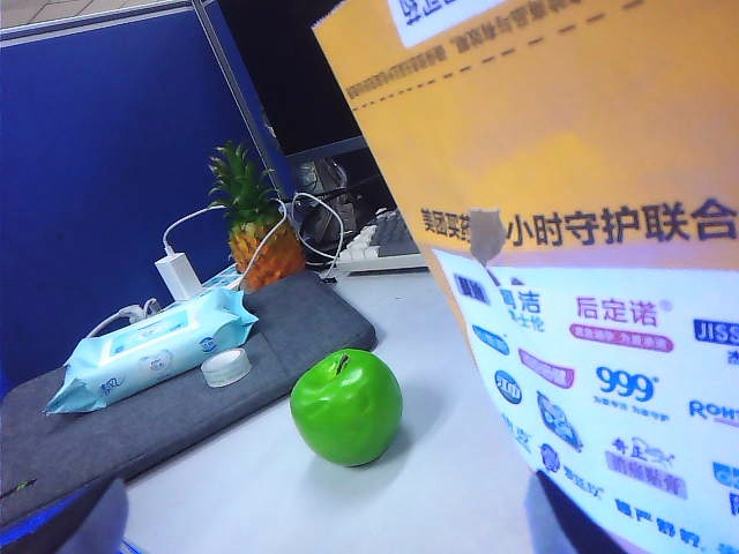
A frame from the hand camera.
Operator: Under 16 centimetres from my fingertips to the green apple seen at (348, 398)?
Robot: No
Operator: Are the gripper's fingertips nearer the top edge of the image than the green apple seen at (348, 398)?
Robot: No
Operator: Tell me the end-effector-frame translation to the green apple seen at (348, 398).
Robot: 1.5 centimetres left, 18.0 centimetres down, 20.2 centimetres forward
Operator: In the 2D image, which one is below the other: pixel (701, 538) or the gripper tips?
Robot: Pixel (701, 538)
